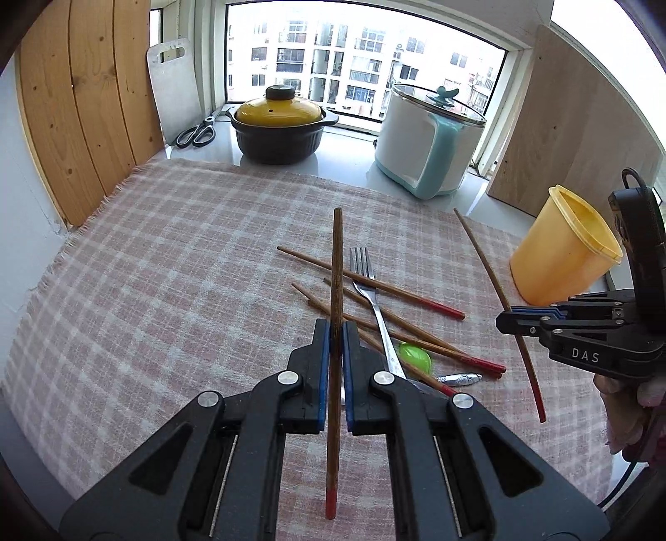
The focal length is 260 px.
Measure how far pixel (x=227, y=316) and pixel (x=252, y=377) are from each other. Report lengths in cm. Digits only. 6.4
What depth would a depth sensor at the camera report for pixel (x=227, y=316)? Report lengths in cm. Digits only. 22.5
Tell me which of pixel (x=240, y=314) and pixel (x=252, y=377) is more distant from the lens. pixel (x=240, y=314)
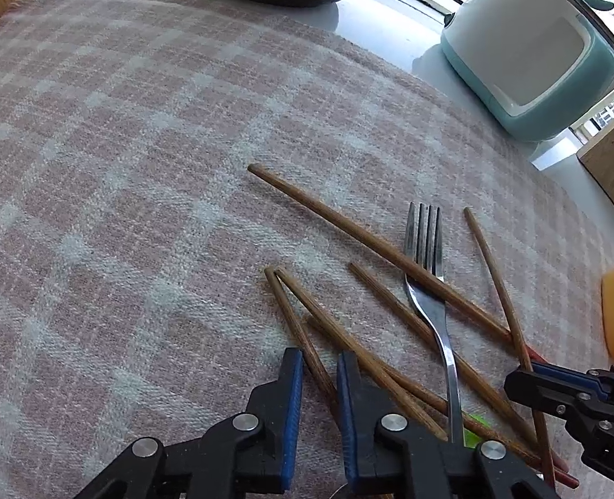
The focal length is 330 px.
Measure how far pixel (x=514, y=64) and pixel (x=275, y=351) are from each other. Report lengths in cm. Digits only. 28.3
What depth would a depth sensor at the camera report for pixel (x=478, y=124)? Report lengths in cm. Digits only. 23.1
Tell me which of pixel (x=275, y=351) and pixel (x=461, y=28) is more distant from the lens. pixel (x=461, y=28)
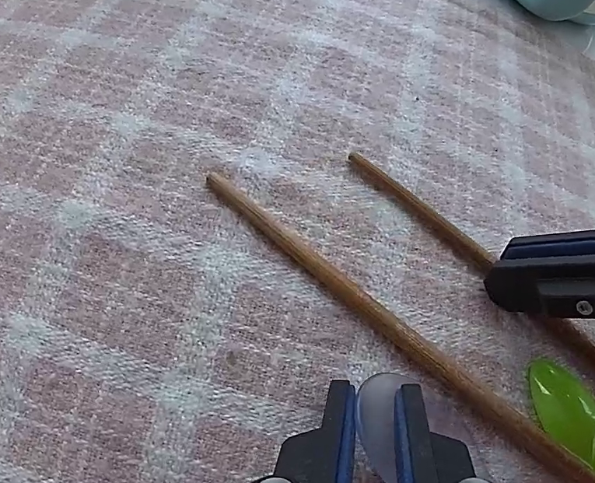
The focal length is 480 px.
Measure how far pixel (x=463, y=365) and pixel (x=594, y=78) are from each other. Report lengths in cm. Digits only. 22.8
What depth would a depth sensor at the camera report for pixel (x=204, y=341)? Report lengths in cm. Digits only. 12.7
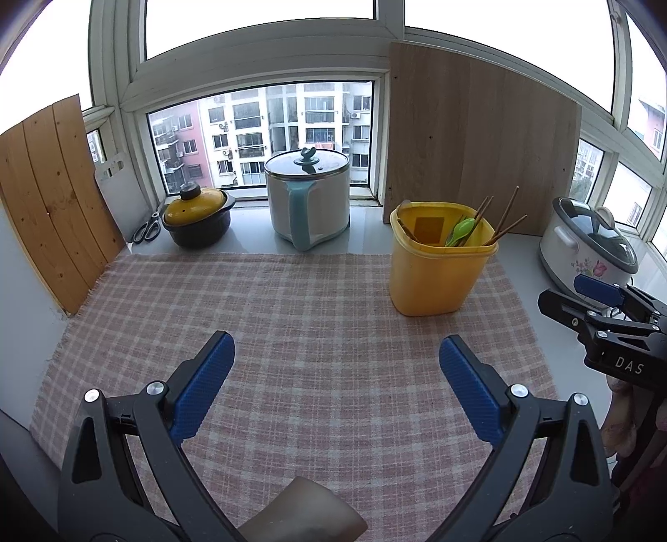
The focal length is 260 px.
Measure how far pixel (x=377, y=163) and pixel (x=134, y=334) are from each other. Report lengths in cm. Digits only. 64.2
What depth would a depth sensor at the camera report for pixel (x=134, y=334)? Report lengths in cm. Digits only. 33.5
